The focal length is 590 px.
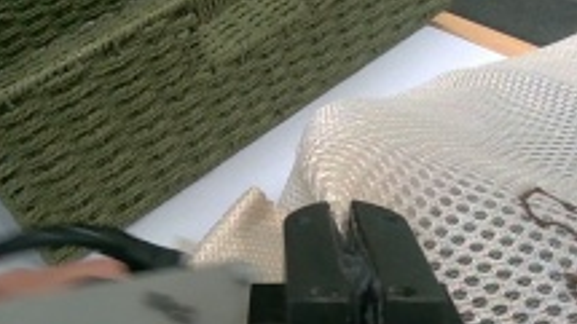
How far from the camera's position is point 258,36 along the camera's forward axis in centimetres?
38.1

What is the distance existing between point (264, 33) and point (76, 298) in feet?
0.908

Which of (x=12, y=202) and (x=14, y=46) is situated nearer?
(x=12, y=202)

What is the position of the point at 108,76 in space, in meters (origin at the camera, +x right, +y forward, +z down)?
(-0.099, 0.329, -0.047)

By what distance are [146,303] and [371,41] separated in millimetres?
344

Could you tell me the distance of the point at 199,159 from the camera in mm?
392

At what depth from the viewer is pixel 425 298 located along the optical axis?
0.076 m

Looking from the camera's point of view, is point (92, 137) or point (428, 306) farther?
point (92, 137)

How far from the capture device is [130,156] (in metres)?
0.358

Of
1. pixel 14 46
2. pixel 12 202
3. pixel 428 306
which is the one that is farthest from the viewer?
pixel 14 46

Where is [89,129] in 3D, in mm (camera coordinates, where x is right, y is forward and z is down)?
(-113, 335, -18)

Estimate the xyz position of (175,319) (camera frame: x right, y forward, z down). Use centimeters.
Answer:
(-2.8, 14.2, 3.9)

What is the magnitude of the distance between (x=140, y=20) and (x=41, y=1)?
0.860 feet

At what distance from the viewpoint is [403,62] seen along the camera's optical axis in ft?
1.504

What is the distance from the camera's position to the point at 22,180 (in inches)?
12.70

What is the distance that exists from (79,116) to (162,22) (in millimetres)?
70

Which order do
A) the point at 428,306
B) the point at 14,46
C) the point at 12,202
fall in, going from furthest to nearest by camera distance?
1. the point at 14,46
2. the point at 12,202
3. the point at 428,306

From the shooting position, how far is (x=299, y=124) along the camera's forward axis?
0.425 meters

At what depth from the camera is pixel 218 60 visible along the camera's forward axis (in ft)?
1.211

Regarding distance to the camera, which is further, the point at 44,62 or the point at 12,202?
the point at 44,62

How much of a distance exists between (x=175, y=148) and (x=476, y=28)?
0.869ft

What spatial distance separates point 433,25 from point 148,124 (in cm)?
25.9

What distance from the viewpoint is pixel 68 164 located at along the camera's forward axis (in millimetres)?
335
